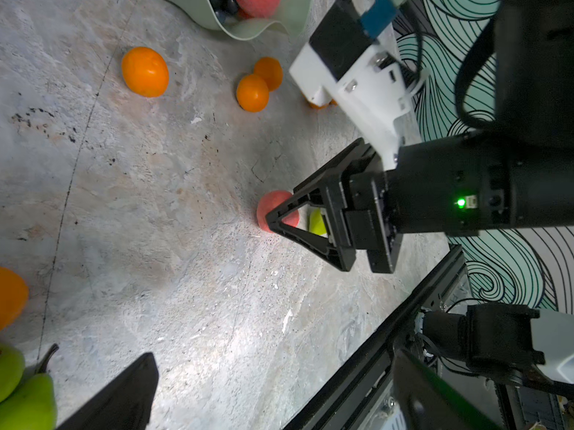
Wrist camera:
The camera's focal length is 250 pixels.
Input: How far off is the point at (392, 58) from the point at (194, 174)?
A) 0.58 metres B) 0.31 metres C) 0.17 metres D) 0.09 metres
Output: C
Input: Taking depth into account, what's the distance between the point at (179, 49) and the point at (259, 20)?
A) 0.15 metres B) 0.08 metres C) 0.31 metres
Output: B
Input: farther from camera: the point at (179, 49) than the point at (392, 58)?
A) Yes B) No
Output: A
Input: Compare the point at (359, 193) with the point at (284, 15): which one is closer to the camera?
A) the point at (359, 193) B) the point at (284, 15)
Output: A
